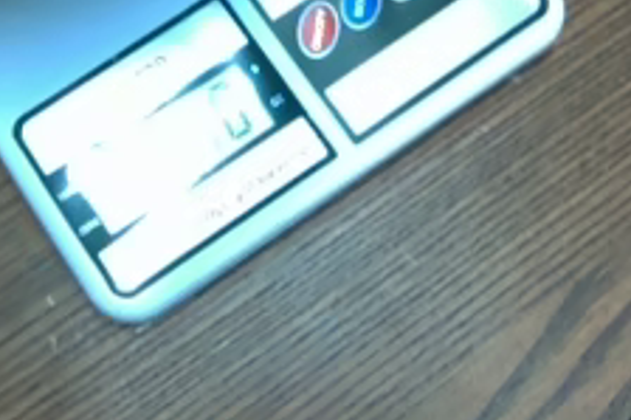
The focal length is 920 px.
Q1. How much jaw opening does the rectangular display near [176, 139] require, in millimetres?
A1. Close to 67 millimetres.

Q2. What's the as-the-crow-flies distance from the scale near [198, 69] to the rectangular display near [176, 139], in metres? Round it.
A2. Roughly 0.02 metres.

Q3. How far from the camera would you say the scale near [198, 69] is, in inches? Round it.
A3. Looks like 10 inches.

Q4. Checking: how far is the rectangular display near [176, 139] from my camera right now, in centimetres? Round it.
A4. It's 24 centimetres away.

